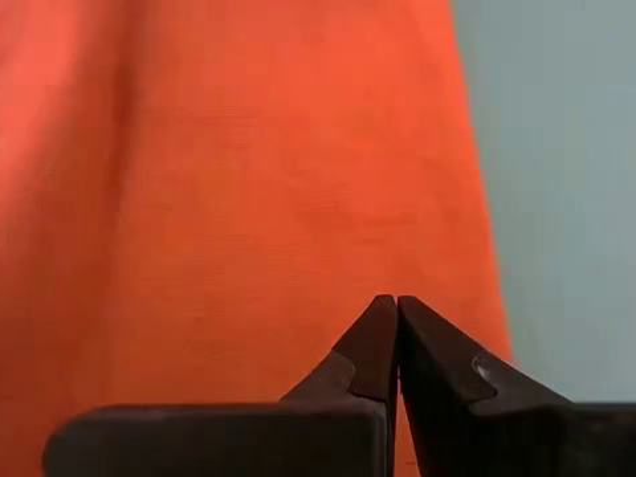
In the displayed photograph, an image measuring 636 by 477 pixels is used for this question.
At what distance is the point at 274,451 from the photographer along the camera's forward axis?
37 millimetres

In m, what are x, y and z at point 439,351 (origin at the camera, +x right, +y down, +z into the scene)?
(0.021, 0.020, 0.073)

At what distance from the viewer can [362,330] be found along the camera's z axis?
0.272 feet

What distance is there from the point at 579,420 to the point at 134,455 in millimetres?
38

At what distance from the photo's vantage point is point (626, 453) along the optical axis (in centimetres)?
3.4

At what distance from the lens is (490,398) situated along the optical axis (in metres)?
0.06

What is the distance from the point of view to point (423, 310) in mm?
93

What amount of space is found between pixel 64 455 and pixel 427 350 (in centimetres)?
5.4

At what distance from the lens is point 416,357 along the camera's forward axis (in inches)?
3.16

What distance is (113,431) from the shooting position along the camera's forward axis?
37 mm

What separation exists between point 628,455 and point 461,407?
25 mm

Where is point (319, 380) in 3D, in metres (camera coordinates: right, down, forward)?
(0.000, 0.021, 0.065)

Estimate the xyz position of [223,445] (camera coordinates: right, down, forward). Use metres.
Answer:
(-0.008, 0.018, 0.037)

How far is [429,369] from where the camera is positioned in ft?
0.24

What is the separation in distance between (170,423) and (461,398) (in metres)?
0.04

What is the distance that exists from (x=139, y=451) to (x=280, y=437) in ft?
0.04

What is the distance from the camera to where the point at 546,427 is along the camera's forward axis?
36 millimetres

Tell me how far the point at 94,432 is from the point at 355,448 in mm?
22
